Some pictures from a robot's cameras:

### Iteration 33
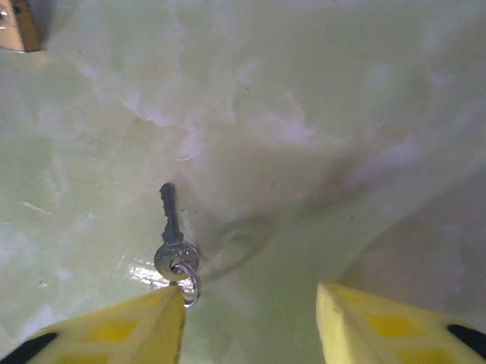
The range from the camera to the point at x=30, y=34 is twelve centimetres.

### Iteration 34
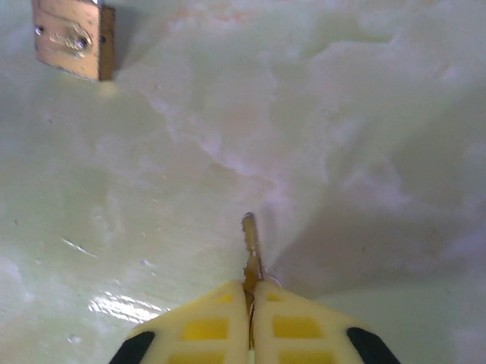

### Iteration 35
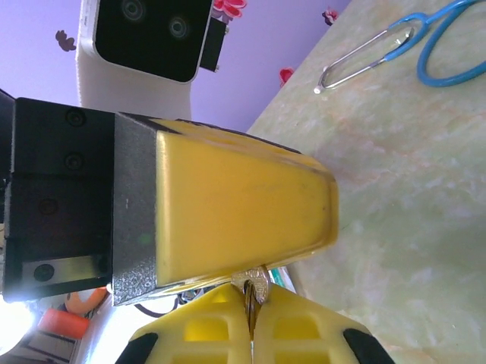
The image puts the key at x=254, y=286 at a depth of eight centimetres.
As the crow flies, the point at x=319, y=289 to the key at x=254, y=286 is twenty-four centimetres.
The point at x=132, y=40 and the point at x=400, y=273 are twenty-five centimetres apart.

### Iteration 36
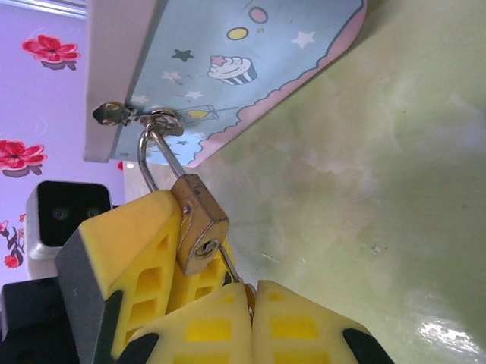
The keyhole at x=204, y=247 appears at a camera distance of ten centimetres.
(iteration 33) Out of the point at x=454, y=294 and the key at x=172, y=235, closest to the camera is the point at x=454, y=294.
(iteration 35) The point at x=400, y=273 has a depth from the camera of twenty-four centimetres.
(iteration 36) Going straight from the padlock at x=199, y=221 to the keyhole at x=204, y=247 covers one centimetre.
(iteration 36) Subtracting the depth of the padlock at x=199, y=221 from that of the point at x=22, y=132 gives fifty-seven centimetres.
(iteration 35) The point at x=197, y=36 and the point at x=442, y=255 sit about twenty-three centimetres from each other.
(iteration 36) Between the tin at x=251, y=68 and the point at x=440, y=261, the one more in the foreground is the point at x=440, y=261.
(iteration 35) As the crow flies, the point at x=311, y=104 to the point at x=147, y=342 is fifty-one centimetres.
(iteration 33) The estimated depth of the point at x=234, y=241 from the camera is ten centimetres.
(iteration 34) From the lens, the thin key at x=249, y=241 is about ten centimetres away.
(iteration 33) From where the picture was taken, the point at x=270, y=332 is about ten centimetres away.
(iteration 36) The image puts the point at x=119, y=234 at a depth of ten centimetres.
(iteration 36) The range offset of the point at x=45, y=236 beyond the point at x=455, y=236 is eight centimetres.
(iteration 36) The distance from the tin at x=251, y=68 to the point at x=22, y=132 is seventy-five centimetres.
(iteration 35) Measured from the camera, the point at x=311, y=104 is fifty-two centimetres away.
